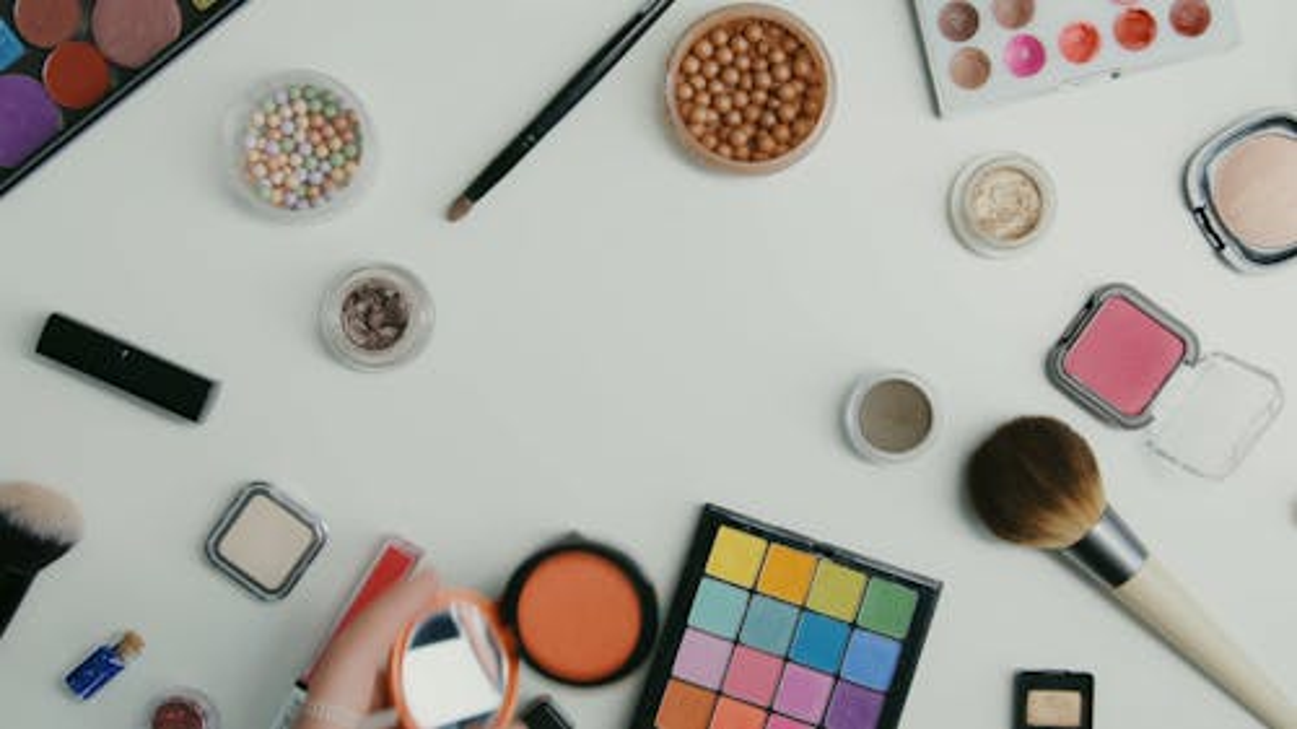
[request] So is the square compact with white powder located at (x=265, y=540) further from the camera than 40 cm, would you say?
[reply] Yes
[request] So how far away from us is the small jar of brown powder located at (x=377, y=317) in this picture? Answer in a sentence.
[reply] Relative to the camera, the small jar of brown powder located at (x=377, y=317) sits at a depth of 79.0 cm.
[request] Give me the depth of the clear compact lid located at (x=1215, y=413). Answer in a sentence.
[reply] The camera is separated from the clear compact lid located at (x=1215, y=413) by 80.2 cm.
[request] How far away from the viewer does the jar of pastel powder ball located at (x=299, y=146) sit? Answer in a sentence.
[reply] The camera is separated from the jar of pastel powder ball located at (x=299, y=146) by 78.9 cm.
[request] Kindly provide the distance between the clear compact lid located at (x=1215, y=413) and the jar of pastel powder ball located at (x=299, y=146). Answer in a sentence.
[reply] The real-world distance between the clear compact lid located at (x=1215, y=413) and the jar of pastel powder ball located at (x=299, y=146) is approximately 33.5 cm.
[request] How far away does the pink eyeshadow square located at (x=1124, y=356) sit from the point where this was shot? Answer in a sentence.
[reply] Relative to the camera, the pink eyeshadow square located at (x=1124, y=356) sits at a depth of 80.1 cm.
